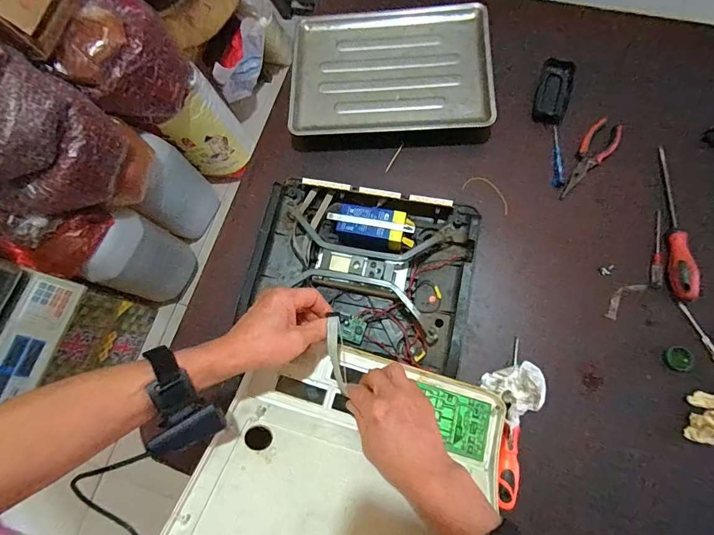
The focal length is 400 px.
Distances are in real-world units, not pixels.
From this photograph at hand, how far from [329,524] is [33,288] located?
0.929 metres

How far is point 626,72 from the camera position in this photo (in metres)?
0.667

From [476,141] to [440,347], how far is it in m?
0.364

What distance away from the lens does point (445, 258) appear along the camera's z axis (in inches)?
23.22

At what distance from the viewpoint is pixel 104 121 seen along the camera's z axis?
3.120ft

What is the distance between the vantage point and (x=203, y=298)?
0.658 m

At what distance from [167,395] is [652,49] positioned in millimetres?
860

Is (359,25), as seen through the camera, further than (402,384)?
Yes

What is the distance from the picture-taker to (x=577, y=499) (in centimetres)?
52.4

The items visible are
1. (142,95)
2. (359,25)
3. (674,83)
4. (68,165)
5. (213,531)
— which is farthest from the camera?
(142,95)

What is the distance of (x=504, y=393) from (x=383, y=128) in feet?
1.518

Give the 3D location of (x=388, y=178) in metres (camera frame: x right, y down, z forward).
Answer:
(0.053, -0.152, 0.675)

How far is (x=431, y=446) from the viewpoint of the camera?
0.404 metres

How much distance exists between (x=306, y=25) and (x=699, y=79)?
2.175ft

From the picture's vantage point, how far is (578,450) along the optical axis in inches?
21.29

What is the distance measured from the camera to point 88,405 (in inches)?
12.72

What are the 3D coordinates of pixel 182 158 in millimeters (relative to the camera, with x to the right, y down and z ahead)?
(-576, -358, 1310)

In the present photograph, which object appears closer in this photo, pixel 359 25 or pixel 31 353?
pixel 359 25

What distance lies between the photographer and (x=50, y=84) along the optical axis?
0.876 meters

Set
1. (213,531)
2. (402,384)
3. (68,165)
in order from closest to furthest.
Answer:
(213,531)
(402,384)
(68,165)

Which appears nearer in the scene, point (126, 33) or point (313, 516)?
point (313, 516)

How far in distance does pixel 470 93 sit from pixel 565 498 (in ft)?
2.021

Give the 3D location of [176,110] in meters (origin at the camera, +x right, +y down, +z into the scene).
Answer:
(-0.524, -0.457, 1.155)
